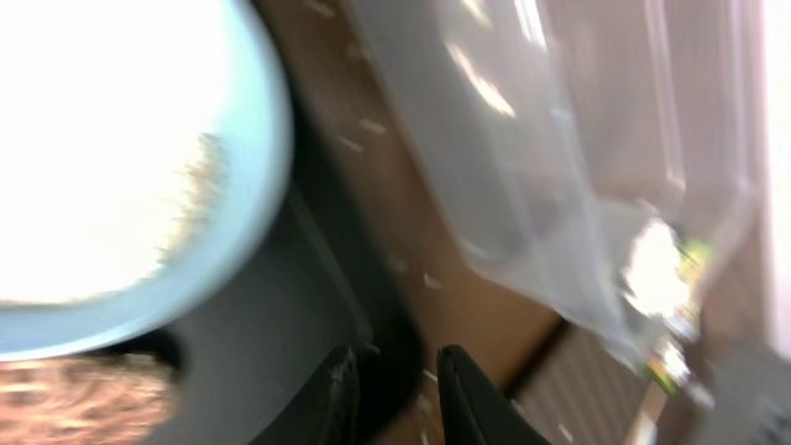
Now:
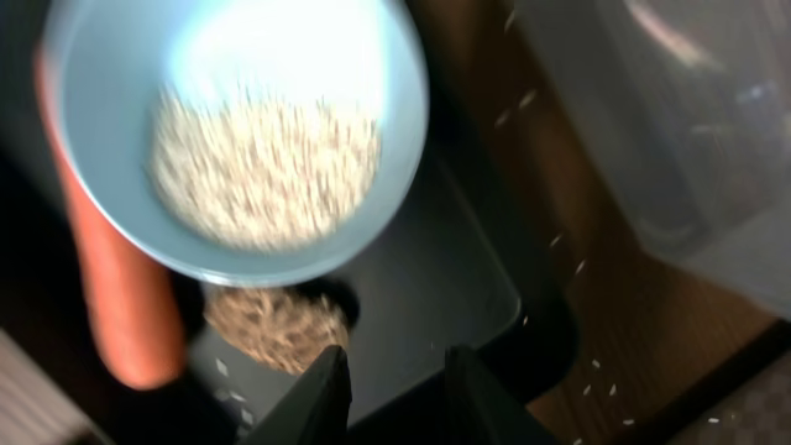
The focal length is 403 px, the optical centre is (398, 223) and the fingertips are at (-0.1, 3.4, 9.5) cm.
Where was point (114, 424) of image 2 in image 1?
out of view
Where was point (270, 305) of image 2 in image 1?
[59, 376]
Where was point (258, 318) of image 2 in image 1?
[40, 398]
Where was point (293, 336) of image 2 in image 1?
[97, 412]
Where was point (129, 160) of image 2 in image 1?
out of view
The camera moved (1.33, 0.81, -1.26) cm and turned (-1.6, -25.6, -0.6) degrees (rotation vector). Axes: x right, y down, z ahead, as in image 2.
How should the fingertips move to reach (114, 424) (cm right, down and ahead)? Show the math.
In image 1: out of view, so can't triangulate
Depth by eye ≈ 17.2 cm
Right of the camera ≈ -12.3 cm
Down from the camera ≈ 8.7 cm
Offset = (right, down, depth) − fingertips = (-12.3, 8.7, 17.2) − (-0.1, 3.4, 9.5) = (-12.2, 5.3, 7.7) cm
Is that point where the fingertips would close? no
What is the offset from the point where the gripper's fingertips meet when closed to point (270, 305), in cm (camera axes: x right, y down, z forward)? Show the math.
In image 1: (59, 376)
Lens distortion: small
Corrected for the turn = (59, 376) rotated by (1.6, 25.6, 0.6) degrees = (294, 331)
Disparity in y = 331 − 305 = 26 px
Pixels from centre = 331 − 223 = 108 px
Depth = (focal length × move down − pixels from centre × move ahead) ÷ disparity = (403 × 0.81 − 108 × (-1.26)) ÷ 26 = (326.43 − (-136.08)) ÷ 26 = 462.51 ÷ 26 = 17.8 cm
Right of the camera = (x − centre x) × depth ÷ focal length = (270 − 398) × 17.8 ÷ 403 = -5.7 cm
Down from the camera = (y − centre y) × depth ÷ focal length = (305 − 223) × 17.8 ÷ 403 = 3.6 cm
Offset = (right, down, depth) − fingertips = (-5.7, 3.6, 17.8) − (-0.1, 3.4, 9.5) = (-5.6, 0.2, 8.3) cm
Is that point where the fingertips would close? no
